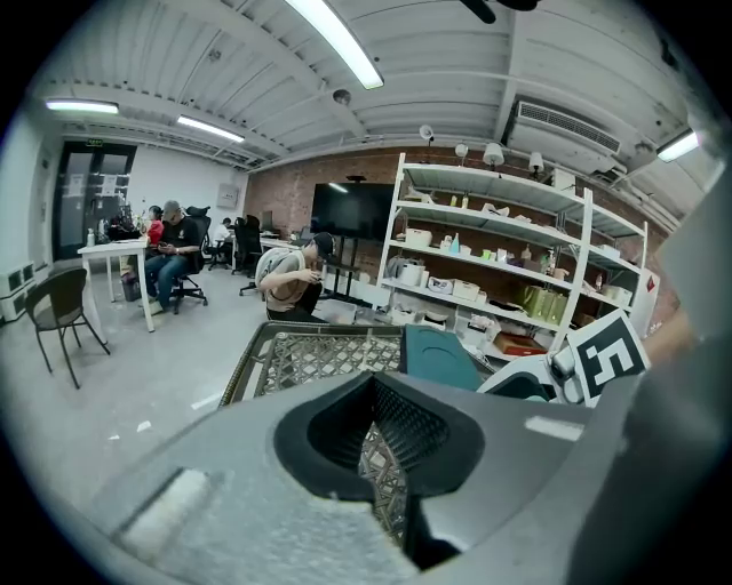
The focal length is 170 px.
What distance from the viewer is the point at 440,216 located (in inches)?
69.03

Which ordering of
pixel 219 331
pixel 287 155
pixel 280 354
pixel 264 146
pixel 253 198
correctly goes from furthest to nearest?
pixel 253 198, pixel 287 155, pixel 264 146, pixel 219 331, pixel 280 354

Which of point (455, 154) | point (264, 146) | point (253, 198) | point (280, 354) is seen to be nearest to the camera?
point (280, 354)

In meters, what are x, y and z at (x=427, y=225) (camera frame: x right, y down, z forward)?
(0.768, -0.824, 2.126)

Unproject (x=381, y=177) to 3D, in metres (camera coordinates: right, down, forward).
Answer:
(0.193, -1.645, 2.303)

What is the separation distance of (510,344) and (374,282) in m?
1.903

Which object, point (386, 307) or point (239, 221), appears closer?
point (386, 307)

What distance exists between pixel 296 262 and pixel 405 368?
1.140m

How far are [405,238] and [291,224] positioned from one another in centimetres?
250.9

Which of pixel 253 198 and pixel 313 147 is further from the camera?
pixel 253 198

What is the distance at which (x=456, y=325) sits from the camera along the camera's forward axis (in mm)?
1493

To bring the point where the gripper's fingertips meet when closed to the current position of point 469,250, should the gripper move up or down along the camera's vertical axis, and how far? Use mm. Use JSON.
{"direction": "up", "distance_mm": 411}

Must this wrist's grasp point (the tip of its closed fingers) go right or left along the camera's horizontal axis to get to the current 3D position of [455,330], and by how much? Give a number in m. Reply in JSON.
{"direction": "right", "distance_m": 0.820}

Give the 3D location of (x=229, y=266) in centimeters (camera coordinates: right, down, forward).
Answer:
(-322.2, -50.4, 336.8)

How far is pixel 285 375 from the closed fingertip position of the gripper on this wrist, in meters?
0.297

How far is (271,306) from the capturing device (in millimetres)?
1218

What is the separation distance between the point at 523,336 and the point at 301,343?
2438 millimetres

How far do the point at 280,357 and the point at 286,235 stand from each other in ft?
11.330

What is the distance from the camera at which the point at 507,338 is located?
1525mm

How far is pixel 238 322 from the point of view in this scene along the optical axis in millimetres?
1579

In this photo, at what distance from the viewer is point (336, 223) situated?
7.131 feet

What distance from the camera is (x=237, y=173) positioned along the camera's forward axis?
11.403 feet

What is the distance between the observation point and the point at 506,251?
1390 millimetres

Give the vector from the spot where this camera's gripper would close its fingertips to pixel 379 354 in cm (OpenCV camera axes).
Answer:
(2.2, 12.9, 34.6)

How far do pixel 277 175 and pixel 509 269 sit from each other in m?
4.499

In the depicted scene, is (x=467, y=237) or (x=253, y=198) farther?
(x=253, y=198)

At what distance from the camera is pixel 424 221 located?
2.130m
